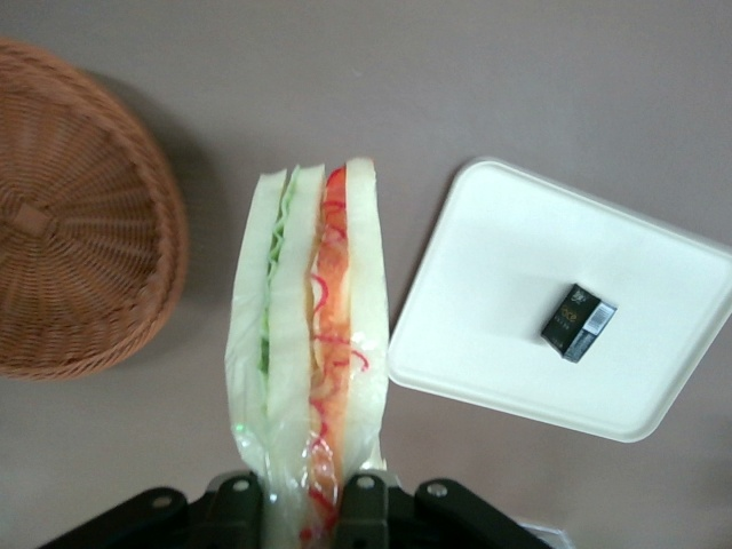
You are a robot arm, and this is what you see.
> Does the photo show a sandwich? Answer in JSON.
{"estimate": true}
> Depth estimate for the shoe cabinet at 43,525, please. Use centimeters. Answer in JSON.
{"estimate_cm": null}
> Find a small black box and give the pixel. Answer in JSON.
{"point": [579, 320]}
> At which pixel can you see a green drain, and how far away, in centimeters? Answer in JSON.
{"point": null, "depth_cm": null}
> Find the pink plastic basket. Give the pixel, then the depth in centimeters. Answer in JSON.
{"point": null, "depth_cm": null}
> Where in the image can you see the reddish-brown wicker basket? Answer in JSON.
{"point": [80, 217]}
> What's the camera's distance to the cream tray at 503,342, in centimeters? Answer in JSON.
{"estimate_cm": 51.7}
